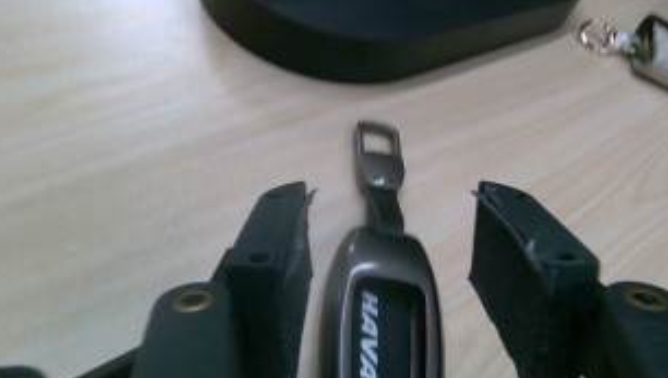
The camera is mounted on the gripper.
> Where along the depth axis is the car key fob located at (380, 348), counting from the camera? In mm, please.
148 mm from the camera.
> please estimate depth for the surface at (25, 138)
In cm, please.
Close to 18.2 cm.
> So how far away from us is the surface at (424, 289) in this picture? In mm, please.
Estimated at 160 mm.
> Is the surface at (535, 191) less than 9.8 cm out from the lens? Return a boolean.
False
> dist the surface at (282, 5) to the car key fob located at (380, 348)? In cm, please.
19.9 cm
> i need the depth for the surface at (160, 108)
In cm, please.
The camera is 20.6 cm from the surface at (160, 108).
